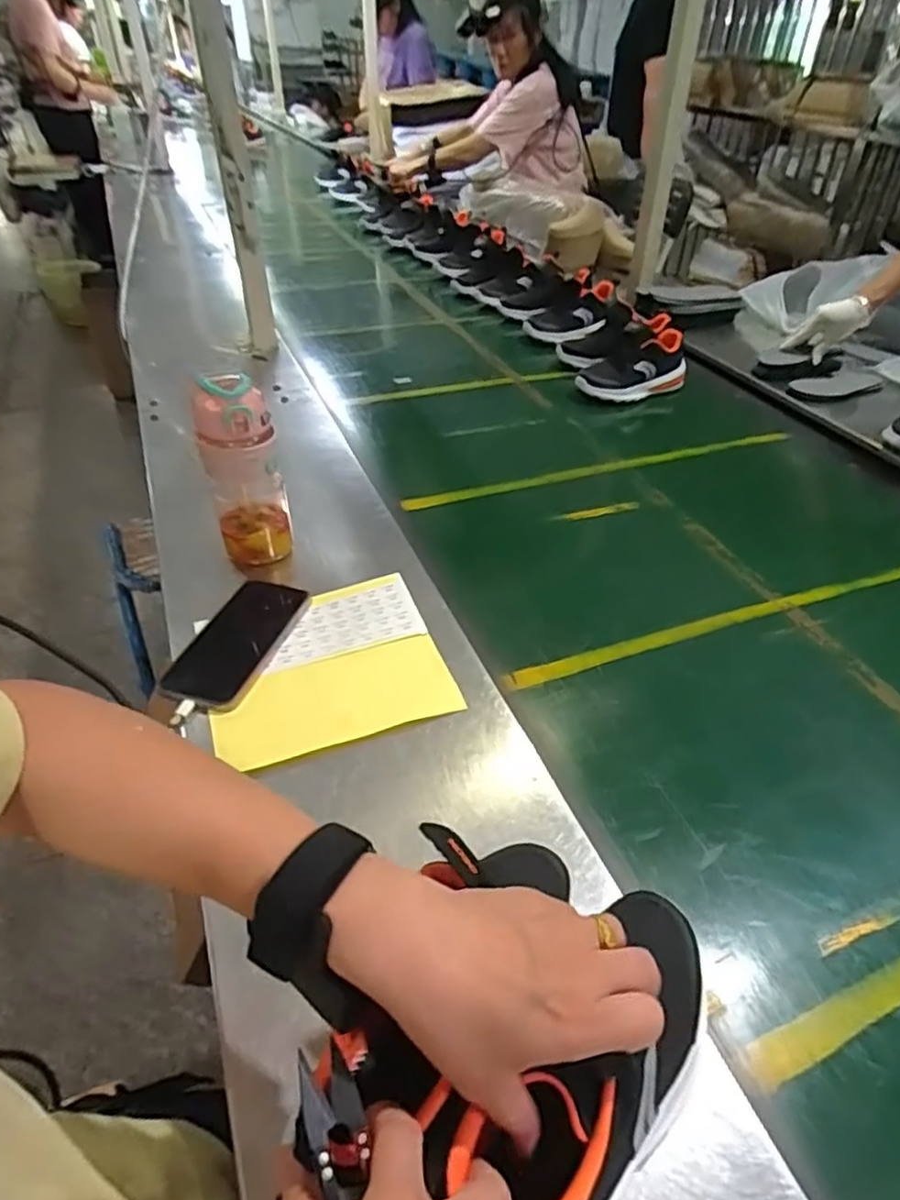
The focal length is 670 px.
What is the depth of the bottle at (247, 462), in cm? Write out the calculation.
Edge pixels: (220, 376), (268, 569)
Physical size across the view ≈ 20.7 cm
Apparent size = √((268 − 220)² + (569 − 376)²) = 199 px
Distance = focal length × physical size ÷ apparent size = 670 × 20.7 ÷ 199 = 69.7 cm
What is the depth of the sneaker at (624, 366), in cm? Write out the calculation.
Edge pixels: (576, 388), (683, 344)
Physical size across the view ≈ 21.0 cm
Apparent size = √((683 − 576)² + (388 − 344)²) = 116 px
Distance = focal length × physical size ÷ apparent size = 670 × 21.0 ÷ 116 = 121.3 cm
